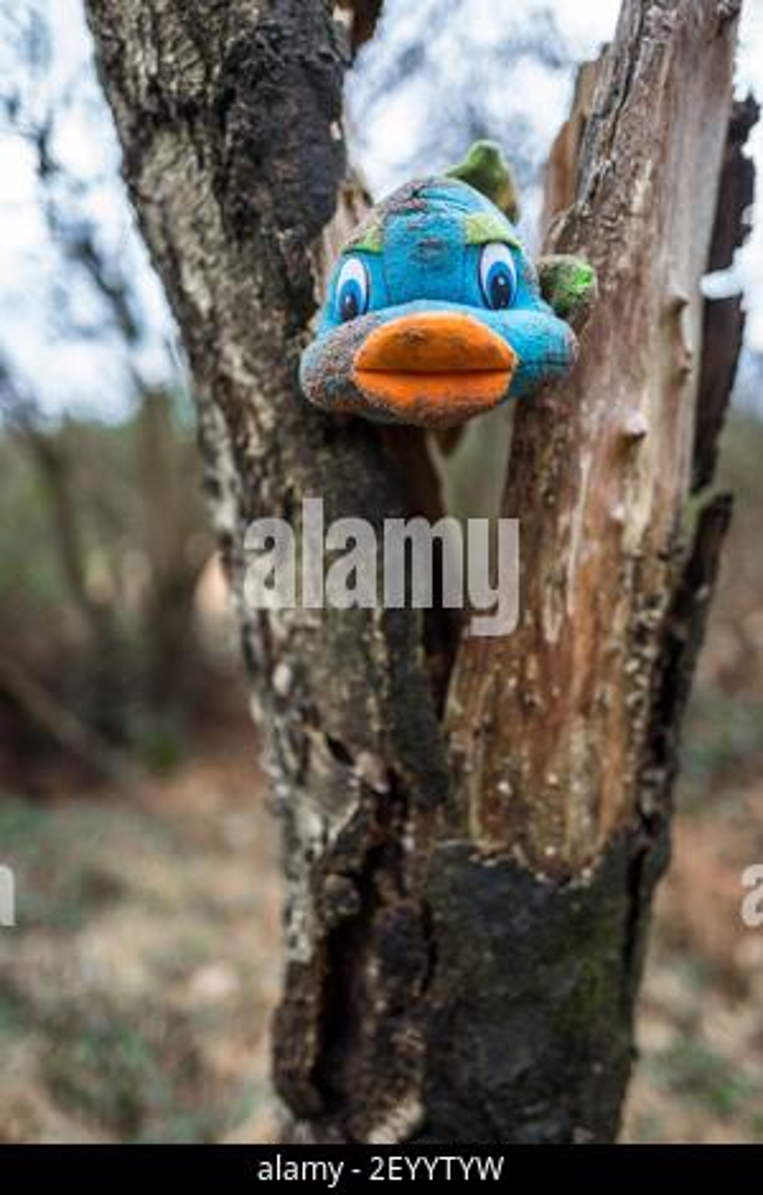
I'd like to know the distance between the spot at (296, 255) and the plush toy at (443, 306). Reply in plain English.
The spot at (296, 255) and the plush toy at (443, 306) are 15.3 cm apart.
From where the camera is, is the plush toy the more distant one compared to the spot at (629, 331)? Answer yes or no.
no
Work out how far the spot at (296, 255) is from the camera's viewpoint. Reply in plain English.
Along the camera's viewing axis, the spot at (296, 255) is 80.9 cm out.
